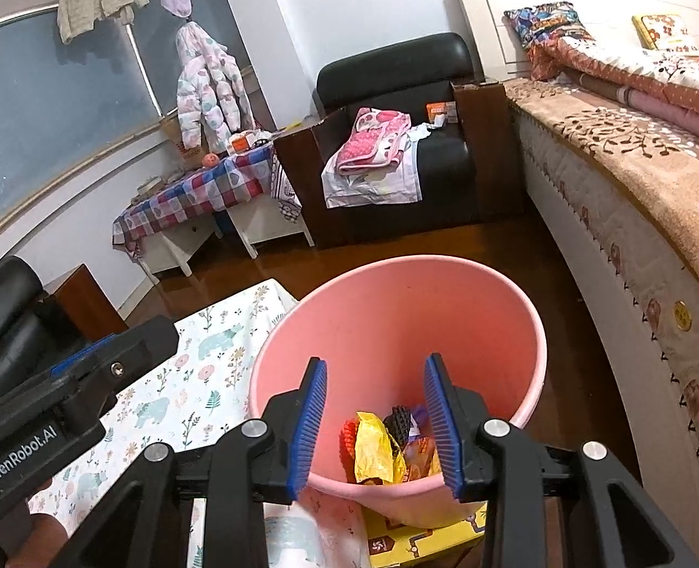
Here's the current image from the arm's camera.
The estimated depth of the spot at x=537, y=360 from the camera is 7.2in.
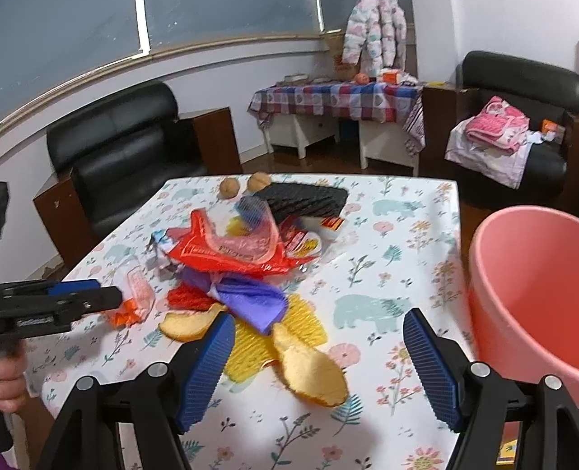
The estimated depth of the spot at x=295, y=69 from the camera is 82.7in.
